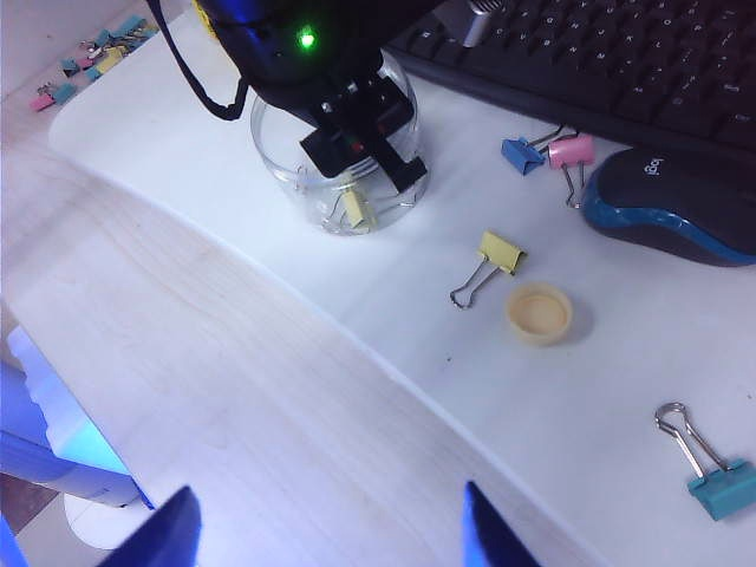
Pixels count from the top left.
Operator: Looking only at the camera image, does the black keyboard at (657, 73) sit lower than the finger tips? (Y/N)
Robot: N.
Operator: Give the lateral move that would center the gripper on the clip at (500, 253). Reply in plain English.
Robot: The lateral move that lines the hand up with the clip at (500, 253) is 71 mm to the right.
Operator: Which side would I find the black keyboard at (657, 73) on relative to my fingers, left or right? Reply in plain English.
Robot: To line up with the black keyboard, the gripper must shift right.
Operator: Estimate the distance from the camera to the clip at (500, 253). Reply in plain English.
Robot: In camera coordinates, the clip at (500, 253) has a depth of 309 mm.
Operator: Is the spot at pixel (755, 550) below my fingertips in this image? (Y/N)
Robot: Y.
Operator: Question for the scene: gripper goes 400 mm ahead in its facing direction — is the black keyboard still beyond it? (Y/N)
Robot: N
